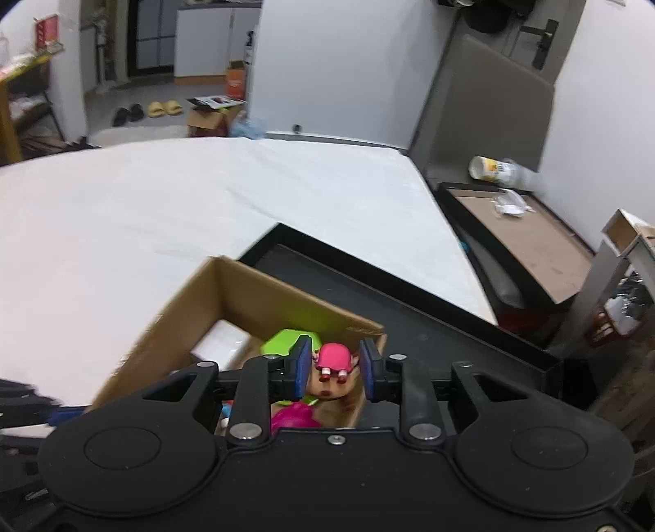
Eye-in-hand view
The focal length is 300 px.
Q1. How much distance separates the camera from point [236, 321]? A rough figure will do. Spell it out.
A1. Twenty-nine centimetres

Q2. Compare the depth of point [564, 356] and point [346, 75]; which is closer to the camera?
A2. Point [564, 356]

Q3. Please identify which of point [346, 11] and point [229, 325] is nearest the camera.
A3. Point [229, 325]

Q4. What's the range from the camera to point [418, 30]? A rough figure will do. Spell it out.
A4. One hundred fifteen centimetres

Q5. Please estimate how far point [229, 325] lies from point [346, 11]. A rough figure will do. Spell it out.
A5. One hundred fifty centimetres

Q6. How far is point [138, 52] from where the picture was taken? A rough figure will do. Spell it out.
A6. Two hundred eight centimetres

